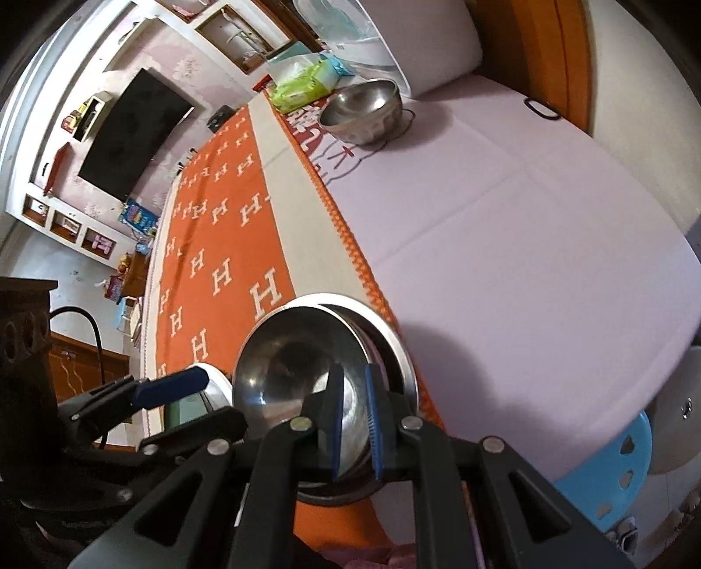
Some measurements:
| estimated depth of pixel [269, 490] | 4.8 centimeters |
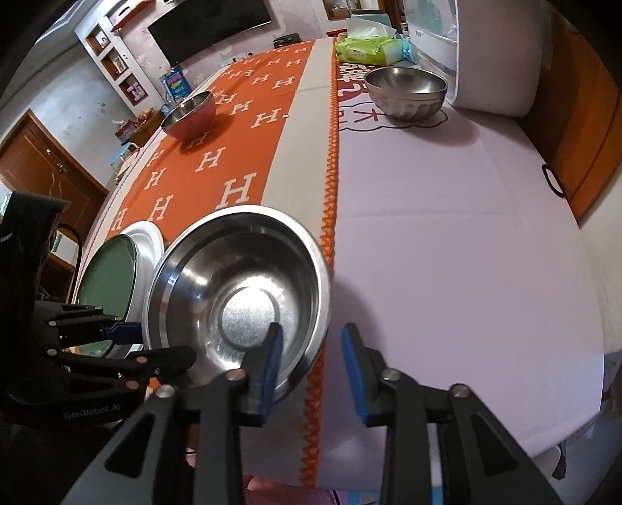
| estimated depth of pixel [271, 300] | 18.3 centimeters |
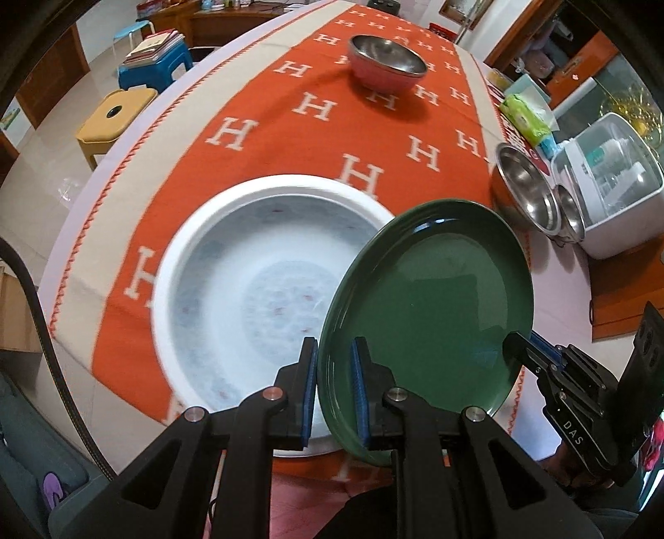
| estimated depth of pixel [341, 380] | 12.1 centimeters |
